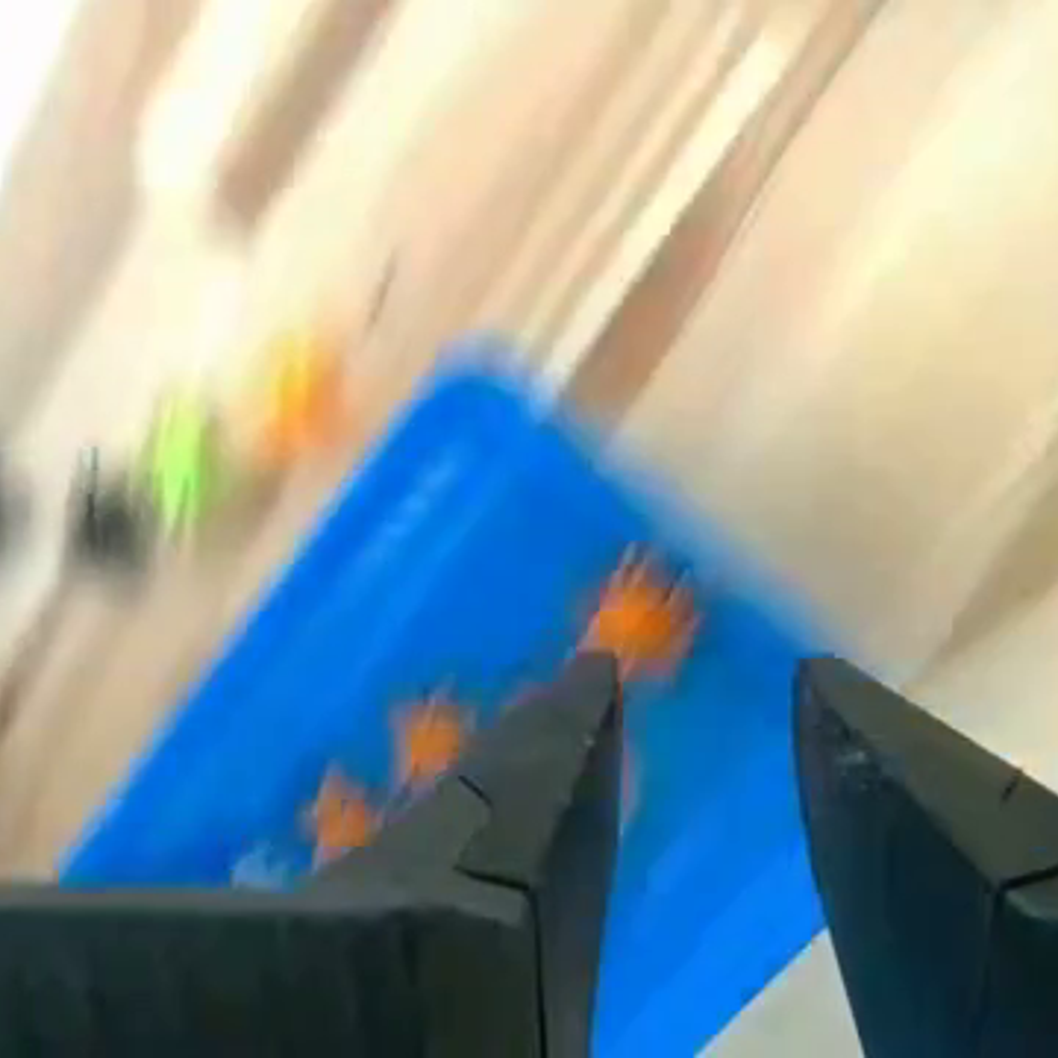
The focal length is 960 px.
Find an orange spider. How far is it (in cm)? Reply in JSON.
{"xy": [645, 618], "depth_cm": 21.5}
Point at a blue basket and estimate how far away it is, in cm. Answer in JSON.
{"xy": [436, 589], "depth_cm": 22.2}
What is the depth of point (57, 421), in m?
0.254
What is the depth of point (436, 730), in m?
0.228
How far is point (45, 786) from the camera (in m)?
0.264
